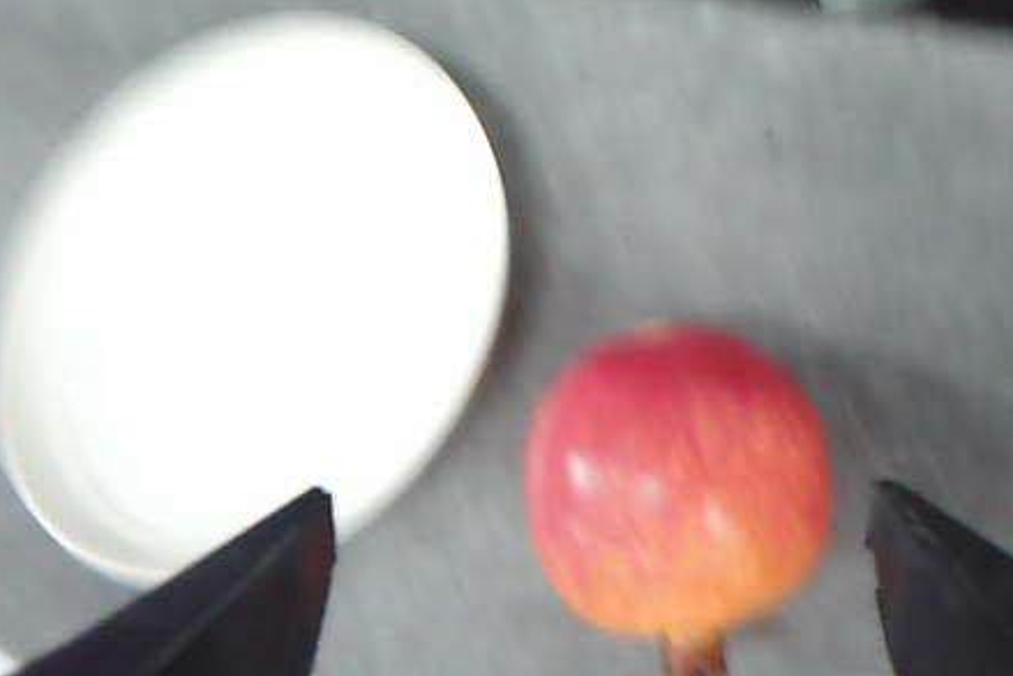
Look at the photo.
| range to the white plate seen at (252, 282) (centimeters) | 38.3 |
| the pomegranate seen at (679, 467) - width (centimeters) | 7.6 |
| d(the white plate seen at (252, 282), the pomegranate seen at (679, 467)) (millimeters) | 212 |
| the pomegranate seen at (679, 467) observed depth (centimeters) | 23.3 |
